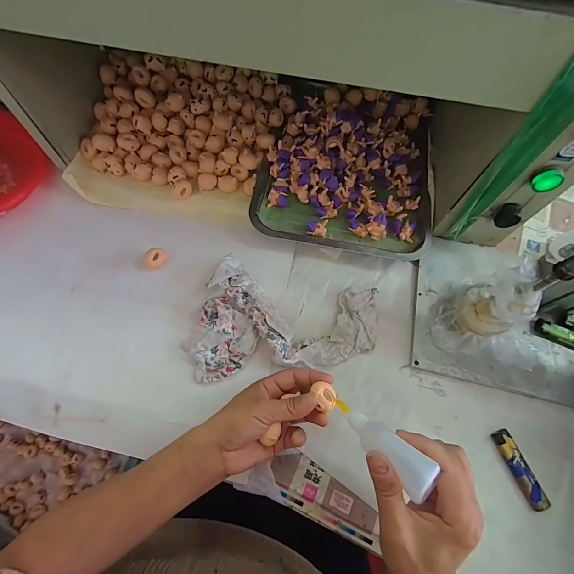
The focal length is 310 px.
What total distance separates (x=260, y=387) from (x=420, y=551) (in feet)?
0.62

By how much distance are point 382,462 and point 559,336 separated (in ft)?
1.07

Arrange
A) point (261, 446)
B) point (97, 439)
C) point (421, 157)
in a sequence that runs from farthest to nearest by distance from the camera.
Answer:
point (421, 157), point (97, 439), point (261, 446)

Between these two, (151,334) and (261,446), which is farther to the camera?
(151,334)

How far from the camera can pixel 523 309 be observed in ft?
1.01

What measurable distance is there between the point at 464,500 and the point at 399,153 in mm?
464

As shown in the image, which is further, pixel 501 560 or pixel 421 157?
pixel 421 157

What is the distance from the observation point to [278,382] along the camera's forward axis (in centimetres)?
34.4

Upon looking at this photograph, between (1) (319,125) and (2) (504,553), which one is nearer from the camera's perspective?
(2) (504,553)

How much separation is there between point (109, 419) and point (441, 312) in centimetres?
42.9

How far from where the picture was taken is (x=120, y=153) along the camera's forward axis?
46.3 centimetres

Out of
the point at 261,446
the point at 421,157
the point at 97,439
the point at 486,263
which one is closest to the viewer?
the point at 261,446

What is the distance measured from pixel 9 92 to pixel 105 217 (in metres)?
0.16

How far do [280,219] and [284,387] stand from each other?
0.25m

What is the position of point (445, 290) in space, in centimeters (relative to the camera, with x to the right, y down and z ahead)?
(21.9, 0.5, 42.5)

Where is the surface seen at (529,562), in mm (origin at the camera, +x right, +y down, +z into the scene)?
(250, 284, 317)

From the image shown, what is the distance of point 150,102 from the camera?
47.0 centimetres

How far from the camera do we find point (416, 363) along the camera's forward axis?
0.39m

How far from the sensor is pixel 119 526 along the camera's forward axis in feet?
0.91

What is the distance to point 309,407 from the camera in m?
0.31

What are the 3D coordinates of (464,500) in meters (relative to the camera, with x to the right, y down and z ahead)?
(0.131, 0.157, 0.227)

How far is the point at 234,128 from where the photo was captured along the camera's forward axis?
1.548 ft

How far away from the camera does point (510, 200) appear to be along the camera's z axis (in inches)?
14.88
